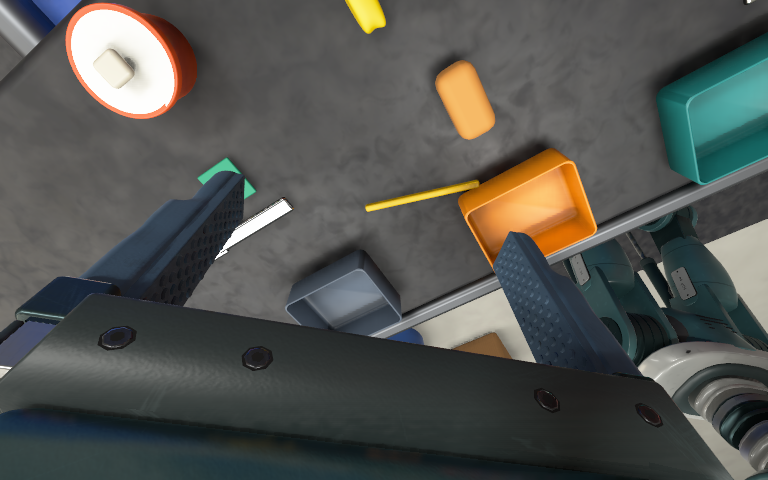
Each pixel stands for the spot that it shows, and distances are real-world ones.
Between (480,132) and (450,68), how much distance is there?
72 mm

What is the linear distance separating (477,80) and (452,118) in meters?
0.043

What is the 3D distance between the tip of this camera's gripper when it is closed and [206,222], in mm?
68

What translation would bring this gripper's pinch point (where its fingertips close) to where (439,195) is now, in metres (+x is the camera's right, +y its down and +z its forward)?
(0.072, -0.049, 0.296)

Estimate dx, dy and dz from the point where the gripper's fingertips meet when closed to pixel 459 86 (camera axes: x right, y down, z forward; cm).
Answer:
(7.8, -14.6, 20.6)

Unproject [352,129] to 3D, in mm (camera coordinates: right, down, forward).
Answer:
(-36, -127, 414)

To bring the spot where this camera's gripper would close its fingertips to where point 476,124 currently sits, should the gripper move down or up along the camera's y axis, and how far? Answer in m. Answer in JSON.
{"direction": "up", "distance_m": 0.115}

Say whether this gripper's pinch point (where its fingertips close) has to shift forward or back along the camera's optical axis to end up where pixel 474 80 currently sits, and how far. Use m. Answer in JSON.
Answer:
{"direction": "forward", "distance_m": 0.204}

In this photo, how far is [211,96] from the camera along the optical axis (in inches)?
15.50

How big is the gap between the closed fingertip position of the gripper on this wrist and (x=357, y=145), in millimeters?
292

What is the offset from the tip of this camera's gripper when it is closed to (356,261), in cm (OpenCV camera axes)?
(-3.4, 3.5, 31.9)

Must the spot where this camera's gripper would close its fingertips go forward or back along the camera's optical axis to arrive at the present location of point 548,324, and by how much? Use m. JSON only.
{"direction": "back", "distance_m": 0.037}

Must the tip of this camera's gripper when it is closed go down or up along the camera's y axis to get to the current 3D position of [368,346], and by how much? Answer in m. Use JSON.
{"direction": "down", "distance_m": 0.026}

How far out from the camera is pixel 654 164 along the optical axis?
439 millimetres

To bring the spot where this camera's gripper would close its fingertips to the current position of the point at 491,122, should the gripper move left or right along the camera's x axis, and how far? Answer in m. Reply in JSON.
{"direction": "right", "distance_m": 0.116}

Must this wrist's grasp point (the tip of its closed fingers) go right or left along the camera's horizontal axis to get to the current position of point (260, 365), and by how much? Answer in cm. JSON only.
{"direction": "left", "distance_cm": 1.7}

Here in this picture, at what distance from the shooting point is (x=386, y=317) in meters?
0.526

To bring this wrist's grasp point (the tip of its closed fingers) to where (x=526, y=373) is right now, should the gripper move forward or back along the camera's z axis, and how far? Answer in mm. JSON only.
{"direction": "back", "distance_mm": 85}

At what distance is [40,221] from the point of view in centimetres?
47.2

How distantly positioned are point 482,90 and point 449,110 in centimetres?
3.7
